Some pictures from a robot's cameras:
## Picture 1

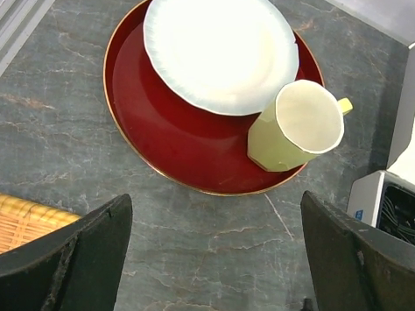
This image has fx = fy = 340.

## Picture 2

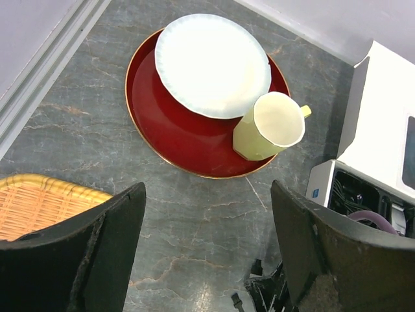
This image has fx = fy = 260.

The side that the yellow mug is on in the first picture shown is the right.
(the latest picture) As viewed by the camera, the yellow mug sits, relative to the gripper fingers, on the right.
